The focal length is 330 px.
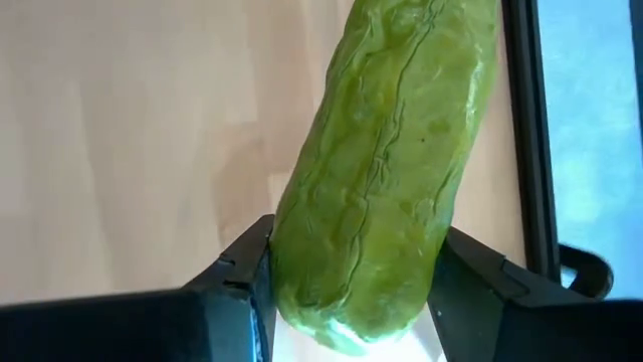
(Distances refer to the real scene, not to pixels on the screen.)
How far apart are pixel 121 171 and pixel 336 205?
0.253 m

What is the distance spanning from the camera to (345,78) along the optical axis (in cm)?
8.7

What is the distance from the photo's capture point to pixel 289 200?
8.8 centimetres

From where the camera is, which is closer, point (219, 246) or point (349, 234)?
point (349, 234)

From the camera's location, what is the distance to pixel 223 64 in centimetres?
27.7

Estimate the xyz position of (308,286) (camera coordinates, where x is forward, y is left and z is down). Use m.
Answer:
(0.081, 0.003, 0.026)

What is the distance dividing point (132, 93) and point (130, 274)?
0.495ft

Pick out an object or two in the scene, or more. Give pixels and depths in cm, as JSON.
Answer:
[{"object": "green pod", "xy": [387, 181], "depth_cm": 8.1}]

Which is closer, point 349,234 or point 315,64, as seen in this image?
point 349,234

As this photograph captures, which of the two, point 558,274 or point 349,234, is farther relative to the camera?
point 558,274

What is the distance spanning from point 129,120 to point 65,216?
0.308ft

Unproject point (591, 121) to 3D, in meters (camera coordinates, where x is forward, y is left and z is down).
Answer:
(1.263, -1.058, -0.234)

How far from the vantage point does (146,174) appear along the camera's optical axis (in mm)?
272

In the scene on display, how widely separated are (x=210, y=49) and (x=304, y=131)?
0.344ft

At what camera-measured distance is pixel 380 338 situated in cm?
8.1

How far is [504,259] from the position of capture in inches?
2.97

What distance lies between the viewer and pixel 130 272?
10.73 inches

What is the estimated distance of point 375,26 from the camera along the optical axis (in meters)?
0.086
